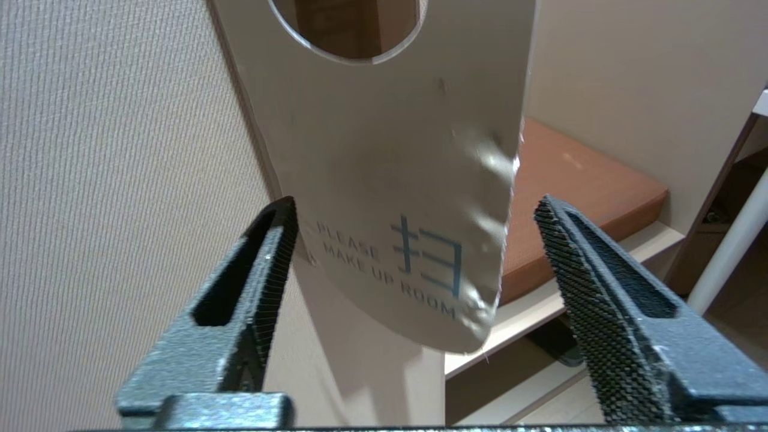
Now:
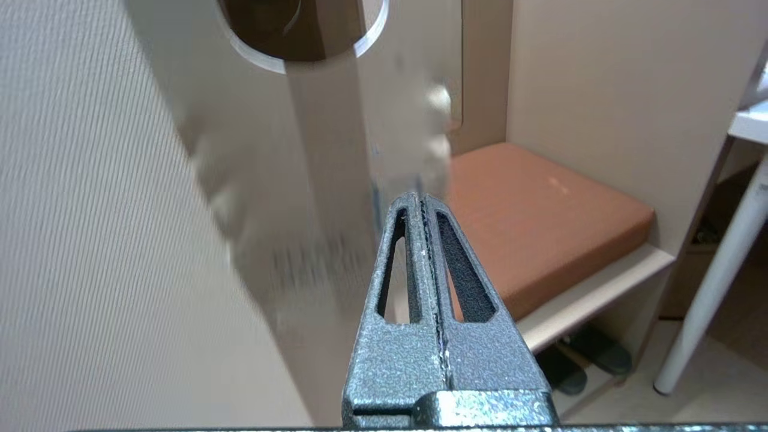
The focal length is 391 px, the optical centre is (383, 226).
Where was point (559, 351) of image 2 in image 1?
[562, 324]
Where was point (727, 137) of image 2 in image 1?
[751, 115]
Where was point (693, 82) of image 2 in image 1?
[722, 57]
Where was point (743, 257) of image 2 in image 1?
[754, 237]
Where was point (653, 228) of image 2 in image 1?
[665, 207]
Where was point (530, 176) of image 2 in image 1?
[544, 151]
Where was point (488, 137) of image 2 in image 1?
hidden
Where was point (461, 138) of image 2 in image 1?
hidden
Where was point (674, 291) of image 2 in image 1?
[679, 270]
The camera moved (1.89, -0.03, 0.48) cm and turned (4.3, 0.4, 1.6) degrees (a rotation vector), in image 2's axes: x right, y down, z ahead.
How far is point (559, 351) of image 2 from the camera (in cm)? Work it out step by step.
Same point in image 1: (562, 324)
Lens distortion: small
Corrected for the turn = (562, 324) rotated by (-4.3, -0.4, -1.6) degrees = (566, 350)
Disparity in x = 566 - 559 = 7 px, too small to triangulate
Depth by eye ≈ 100.7 cm
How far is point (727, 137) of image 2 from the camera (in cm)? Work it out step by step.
Same point in image 1: (751, 115)
Lens distortion: too large to triangulate
Depth by eye ≈ 62.5 cm
